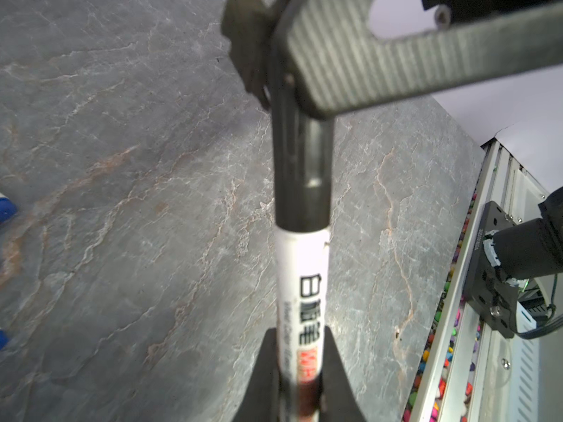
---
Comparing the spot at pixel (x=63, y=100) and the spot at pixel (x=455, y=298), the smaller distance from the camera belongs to the spot at pixel (x=63, y=100).
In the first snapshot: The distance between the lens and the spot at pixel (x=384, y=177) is 30.0 centimeters.
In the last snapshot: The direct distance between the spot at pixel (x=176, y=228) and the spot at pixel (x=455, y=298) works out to 30.1 centimeters.
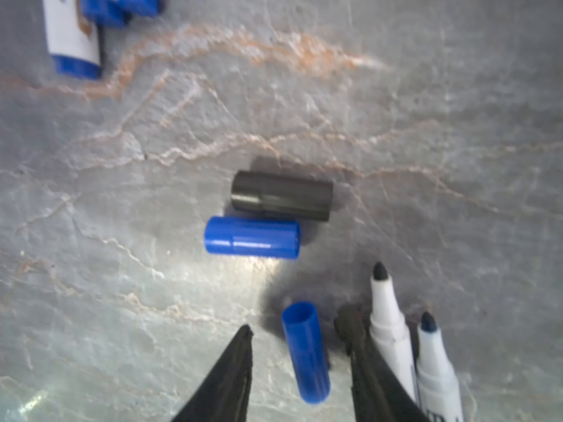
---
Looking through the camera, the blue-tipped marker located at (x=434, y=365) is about 7.8 centimeters away.
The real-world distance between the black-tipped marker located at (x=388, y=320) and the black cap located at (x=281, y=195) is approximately 5.5 centimeters.
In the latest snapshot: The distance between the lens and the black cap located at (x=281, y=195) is 7.9 centimeters.
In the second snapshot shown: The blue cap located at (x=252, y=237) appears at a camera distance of 8.5 centimeters.
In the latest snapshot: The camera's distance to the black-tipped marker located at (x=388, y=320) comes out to 8.0 centimeters.
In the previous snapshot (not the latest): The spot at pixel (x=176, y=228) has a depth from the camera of 18.5 centimeters.
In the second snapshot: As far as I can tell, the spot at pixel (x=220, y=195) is 9.8 centimeters from the camera.
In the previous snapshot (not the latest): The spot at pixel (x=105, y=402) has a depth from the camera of 13.6 centimeters.
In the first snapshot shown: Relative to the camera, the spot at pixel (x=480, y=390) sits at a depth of 22.6 centimeters.
